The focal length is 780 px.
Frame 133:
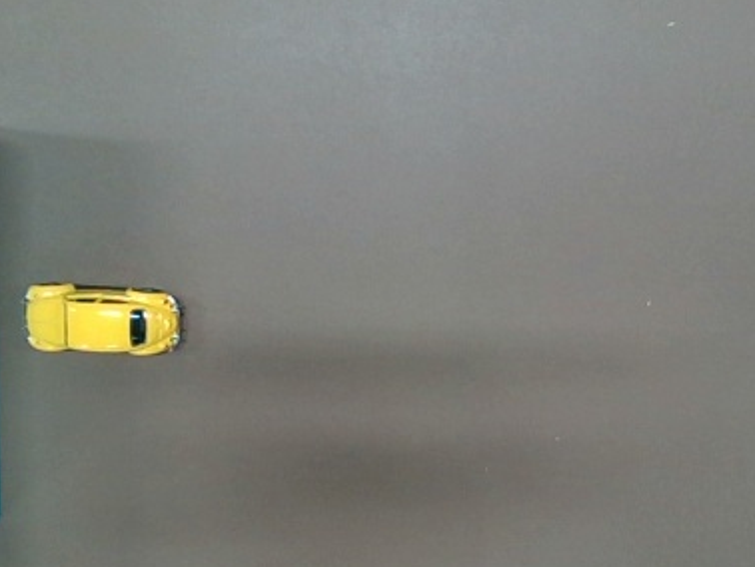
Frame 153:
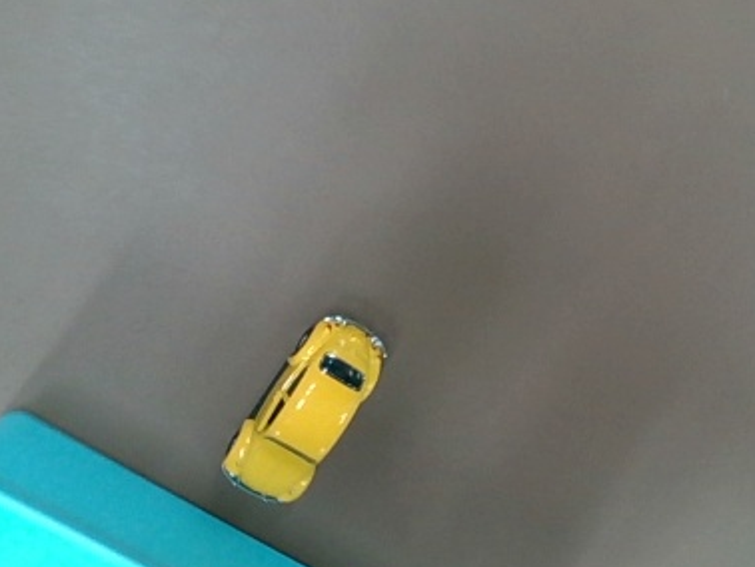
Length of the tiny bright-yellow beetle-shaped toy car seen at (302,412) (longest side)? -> approx. 10.0cm
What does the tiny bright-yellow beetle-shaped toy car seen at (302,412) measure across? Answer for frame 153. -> approx. 4.4cm
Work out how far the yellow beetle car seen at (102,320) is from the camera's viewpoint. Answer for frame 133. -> approx. 52.9cm
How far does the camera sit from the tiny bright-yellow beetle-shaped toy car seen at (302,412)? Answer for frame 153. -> approx. 37.8cm
